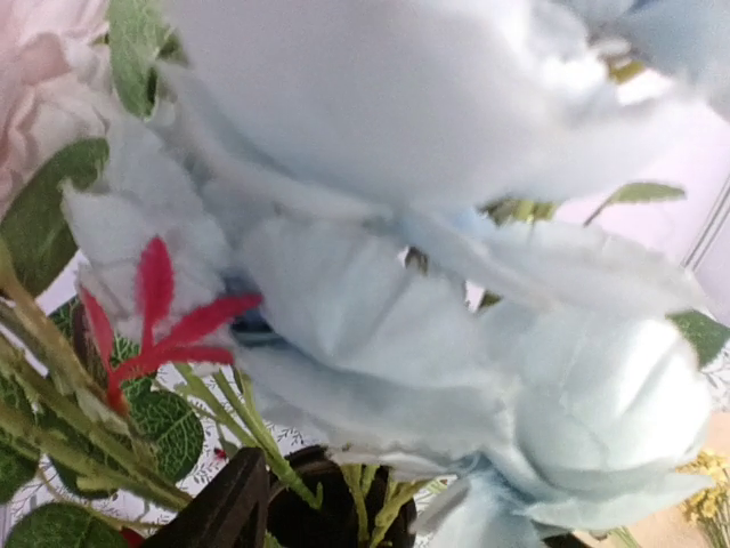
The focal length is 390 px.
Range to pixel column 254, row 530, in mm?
roughly 80 mm
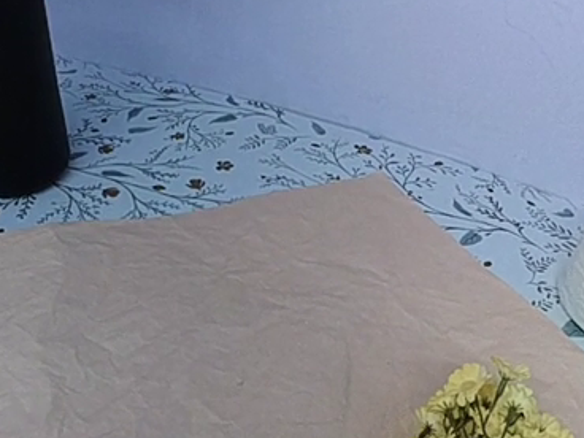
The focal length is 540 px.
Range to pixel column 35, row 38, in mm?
roughly 364 mm
